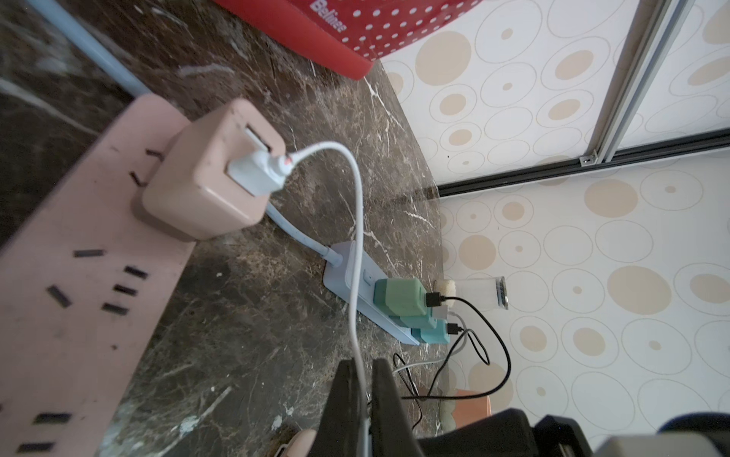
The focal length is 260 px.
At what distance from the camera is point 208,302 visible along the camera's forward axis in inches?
5.62

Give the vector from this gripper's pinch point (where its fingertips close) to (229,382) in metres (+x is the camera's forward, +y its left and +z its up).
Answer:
(0.053, 0.077, -0.033)

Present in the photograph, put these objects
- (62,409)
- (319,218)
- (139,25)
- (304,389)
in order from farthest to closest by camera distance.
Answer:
(319,218), (304,389), (139,25), (62,409)

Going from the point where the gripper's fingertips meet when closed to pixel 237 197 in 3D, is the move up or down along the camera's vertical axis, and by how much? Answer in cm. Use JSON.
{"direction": "up", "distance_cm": 6.0}

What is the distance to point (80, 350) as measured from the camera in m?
0.080

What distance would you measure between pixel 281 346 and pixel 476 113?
641 millimetres

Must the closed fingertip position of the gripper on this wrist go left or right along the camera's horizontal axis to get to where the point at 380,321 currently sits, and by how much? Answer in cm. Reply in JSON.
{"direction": "right", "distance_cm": 2.2}

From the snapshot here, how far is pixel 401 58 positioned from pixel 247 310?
1.699ft

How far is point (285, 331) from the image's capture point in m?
0.188

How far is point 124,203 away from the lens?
95 mm

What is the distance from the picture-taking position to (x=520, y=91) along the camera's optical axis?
1.811 ft

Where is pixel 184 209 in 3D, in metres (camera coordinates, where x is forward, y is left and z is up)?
(0.083, 0.057, 0.006)

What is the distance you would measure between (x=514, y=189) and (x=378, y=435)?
34.99 inches

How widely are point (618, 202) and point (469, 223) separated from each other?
36.4 centimetres

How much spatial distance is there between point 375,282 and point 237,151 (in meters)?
0.206

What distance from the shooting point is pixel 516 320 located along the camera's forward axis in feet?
2.254

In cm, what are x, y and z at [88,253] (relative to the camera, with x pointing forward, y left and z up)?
(8.4, 9.1, -0.8)

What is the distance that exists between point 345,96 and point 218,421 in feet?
1.036

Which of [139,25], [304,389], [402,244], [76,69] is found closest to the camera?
[76,69]

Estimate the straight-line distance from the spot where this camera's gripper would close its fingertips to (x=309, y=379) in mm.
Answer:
134

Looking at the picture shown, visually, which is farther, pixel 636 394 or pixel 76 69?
pixel 636 394

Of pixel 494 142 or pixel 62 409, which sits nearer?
pixel 62 409

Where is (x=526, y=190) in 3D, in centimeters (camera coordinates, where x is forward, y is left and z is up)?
(78.0, -50.3, 11.0)

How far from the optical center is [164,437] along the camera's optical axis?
11.8 centimetres

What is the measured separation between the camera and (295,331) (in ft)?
0.649

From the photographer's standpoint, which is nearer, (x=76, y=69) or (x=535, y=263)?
(x=76, y=69)

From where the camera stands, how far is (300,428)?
0.627 feet
